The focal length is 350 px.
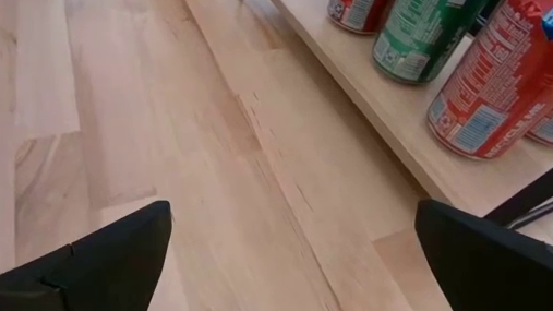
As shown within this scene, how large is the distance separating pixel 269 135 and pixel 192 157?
0.238ft

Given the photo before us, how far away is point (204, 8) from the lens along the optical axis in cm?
43.5

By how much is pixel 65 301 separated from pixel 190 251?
182 mm

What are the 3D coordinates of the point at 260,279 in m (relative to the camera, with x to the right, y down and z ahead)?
(-0.011, 0.082, 0.232)

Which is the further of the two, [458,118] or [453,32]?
[453,32]

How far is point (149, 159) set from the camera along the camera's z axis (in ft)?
0.90

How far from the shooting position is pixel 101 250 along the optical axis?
0.232 feet

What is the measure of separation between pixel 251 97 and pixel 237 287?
0.607 feet

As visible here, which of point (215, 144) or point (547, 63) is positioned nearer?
point (547, 63)

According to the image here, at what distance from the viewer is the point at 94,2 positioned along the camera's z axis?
0.40 metres

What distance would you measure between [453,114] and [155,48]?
29.0 cm

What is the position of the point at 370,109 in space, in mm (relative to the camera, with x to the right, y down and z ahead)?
(79, -39, 300)

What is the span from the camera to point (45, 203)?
0.24 metres

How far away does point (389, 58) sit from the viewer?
309 millimetres

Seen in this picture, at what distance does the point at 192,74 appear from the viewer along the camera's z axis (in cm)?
35.0

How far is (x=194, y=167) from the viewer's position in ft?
0.92

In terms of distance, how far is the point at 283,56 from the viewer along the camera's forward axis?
0.40 m

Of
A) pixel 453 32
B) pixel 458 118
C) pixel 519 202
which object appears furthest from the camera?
pixel 453 32

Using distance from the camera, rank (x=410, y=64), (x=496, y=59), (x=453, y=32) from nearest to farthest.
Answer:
1. (x=496, y=59)
2. (x=453, y=32)
3. (x=410, y=64)

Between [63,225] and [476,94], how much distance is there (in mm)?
289

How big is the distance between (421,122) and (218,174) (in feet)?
0.56

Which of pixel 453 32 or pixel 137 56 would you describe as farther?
pixel 137 56

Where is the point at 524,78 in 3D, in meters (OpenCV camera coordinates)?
(0.150, -0.047, 0.216)
